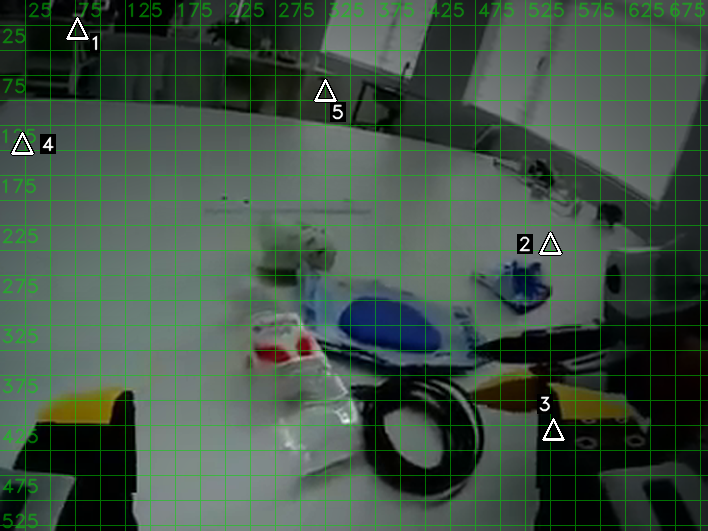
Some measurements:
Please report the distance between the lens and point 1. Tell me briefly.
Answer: About 159.6 centimeters from the camera.
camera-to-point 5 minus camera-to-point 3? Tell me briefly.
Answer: 328.2 centimeters, approximately.
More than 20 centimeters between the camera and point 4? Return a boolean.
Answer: true
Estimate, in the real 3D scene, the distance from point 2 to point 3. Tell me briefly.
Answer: About 91.5 centimeters apart.
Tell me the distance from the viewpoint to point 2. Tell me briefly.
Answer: Roughly 88.5 centimeters.
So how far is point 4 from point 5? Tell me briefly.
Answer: It comes to 325.8 centimeters.
